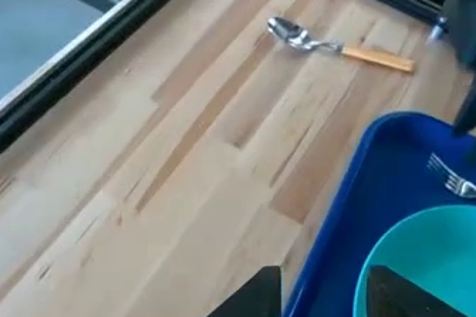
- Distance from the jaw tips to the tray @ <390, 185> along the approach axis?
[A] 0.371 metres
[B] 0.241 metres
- [A] 0.371 metres
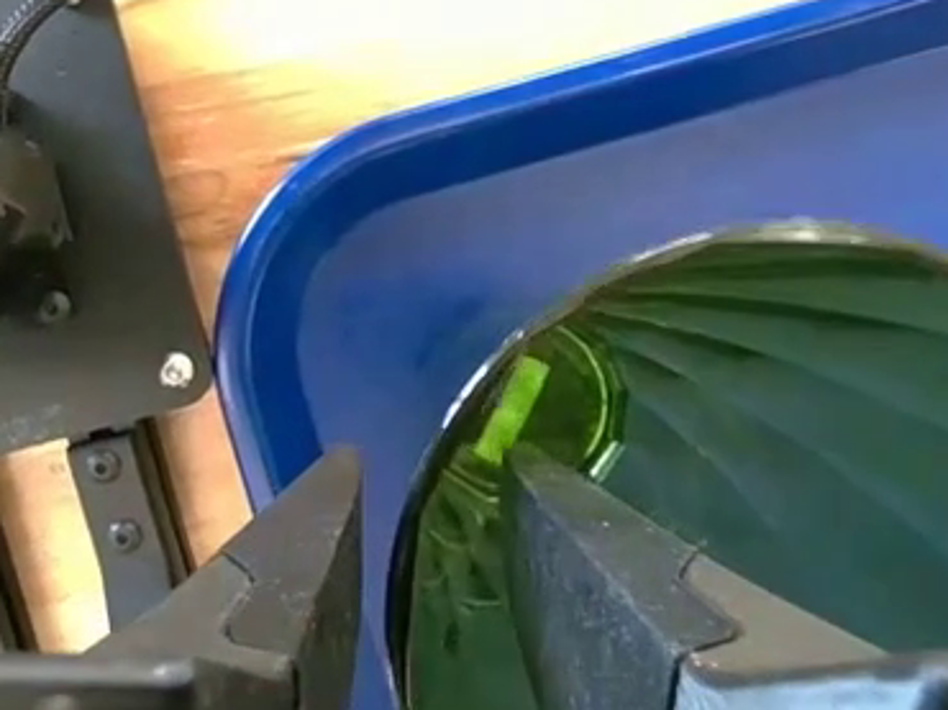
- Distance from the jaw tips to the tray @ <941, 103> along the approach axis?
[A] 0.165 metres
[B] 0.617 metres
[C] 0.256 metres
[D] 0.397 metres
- [A] 0.165 metres
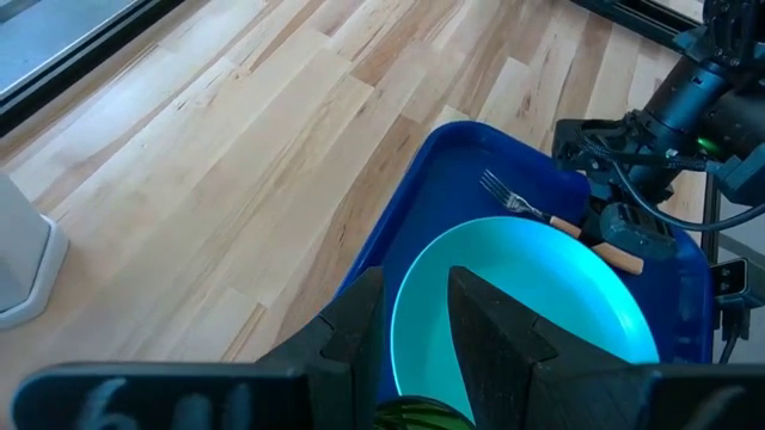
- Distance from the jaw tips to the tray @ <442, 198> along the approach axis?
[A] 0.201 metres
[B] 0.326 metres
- [B] 0.326 metres
